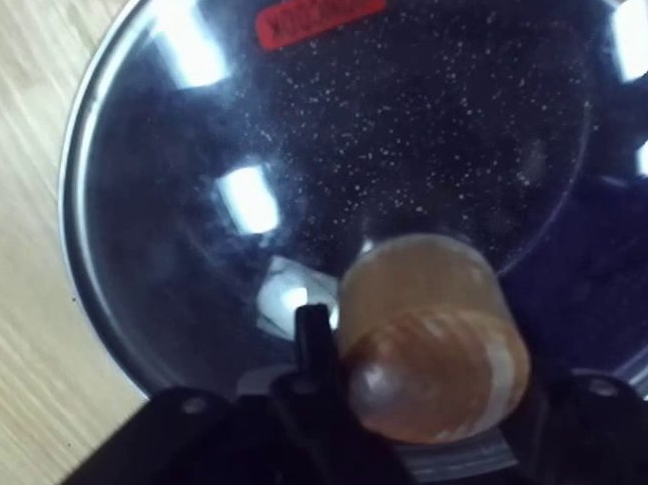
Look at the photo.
The knob is approximately 3 cm in width.
The distance from the knob at (431, 343) to the lid at (441, 104) is 6 cm.
Looking through the camera, the knob is about 14 cm away.
